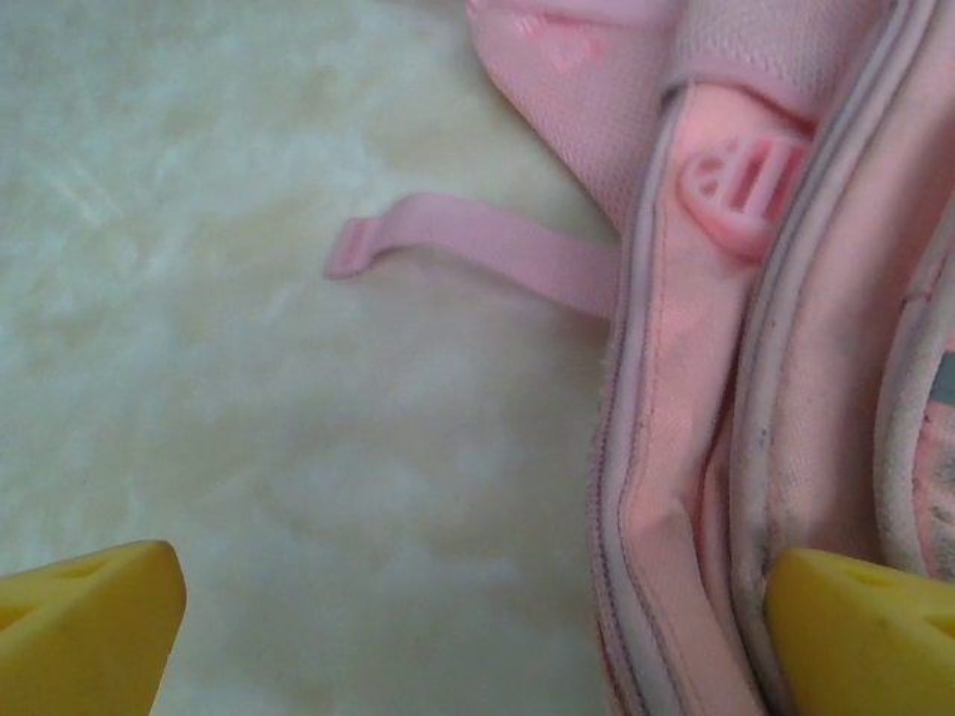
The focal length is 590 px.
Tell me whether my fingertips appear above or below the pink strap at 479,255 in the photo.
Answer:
below
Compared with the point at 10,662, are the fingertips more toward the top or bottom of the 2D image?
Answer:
top
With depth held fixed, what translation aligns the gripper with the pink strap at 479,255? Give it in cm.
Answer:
0.2 to the right; 1.8 up
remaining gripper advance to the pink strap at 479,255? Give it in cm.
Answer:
12.4
